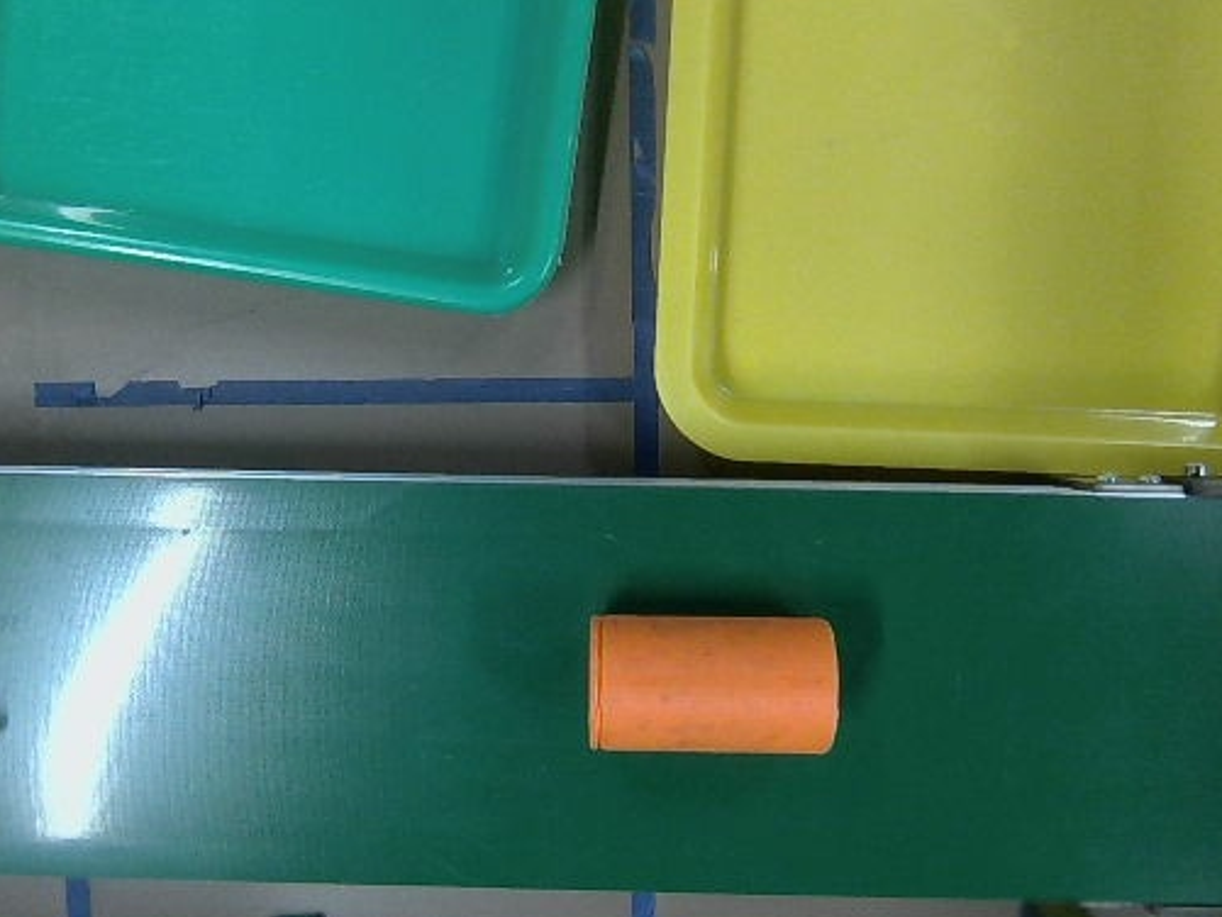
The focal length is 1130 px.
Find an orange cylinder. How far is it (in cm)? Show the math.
Pixel: (679, 684)
Edges: (590, 683), (837, 686)
Apparent size = √((837 - 590)² + (686 - 683)²) = 247 px
Real size ≈ 8.1 cm
Depth = focal length × real size / apparent size = 1130 × 8.1 / 247 = 37.1 cm
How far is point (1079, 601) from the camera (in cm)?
39.5
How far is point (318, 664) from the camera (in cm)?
40.2
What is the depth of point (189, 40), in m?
0.441
